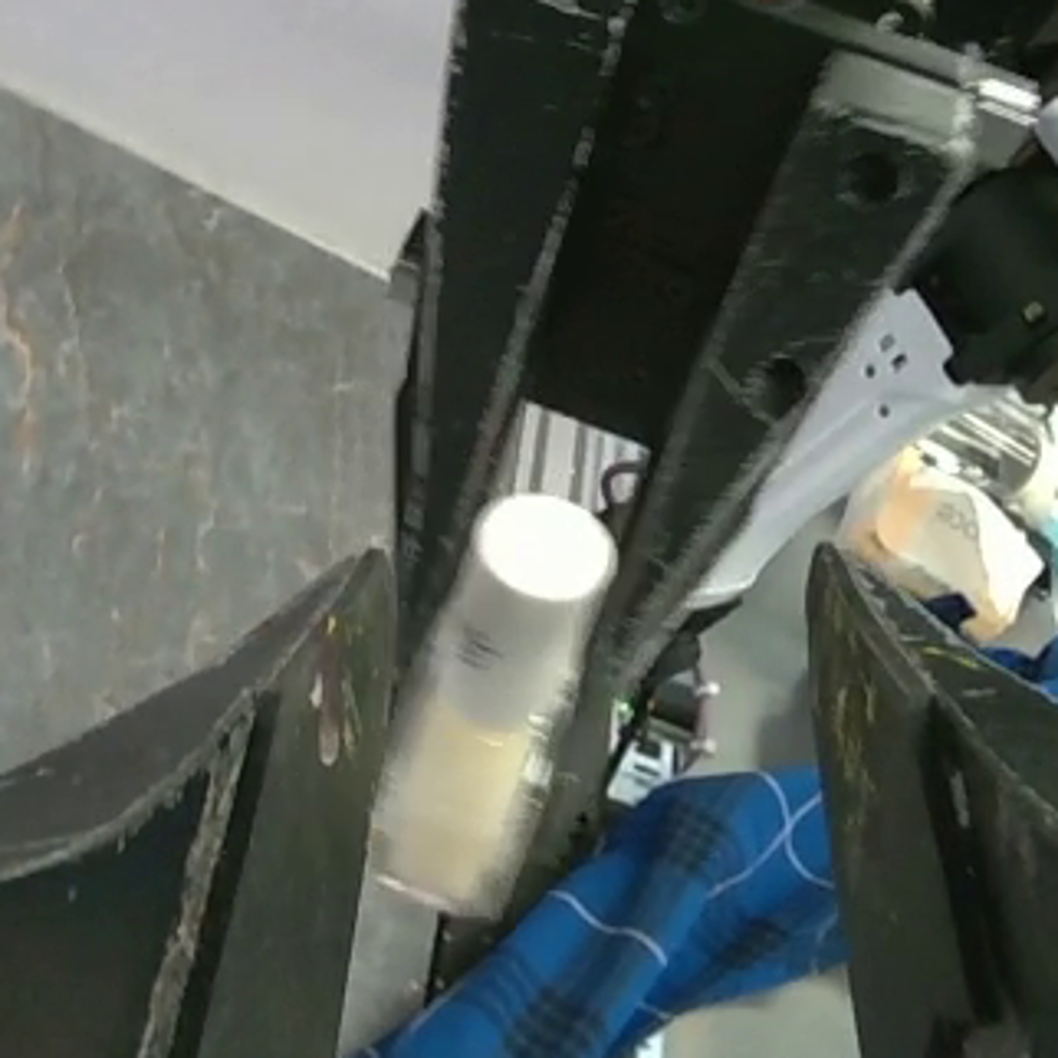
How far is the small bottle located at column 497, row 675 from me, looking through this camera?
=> Estimated at 15.5 centimetres.
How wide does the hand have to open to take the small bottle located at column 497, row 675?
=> 2.0 centimetres wide.
